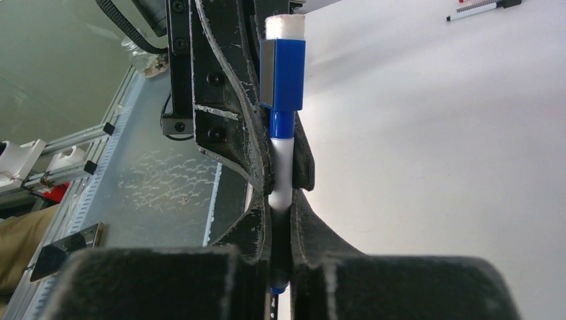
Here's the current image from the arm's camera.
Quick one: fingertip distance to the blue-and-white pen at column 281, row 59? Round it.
about 8 centimeters

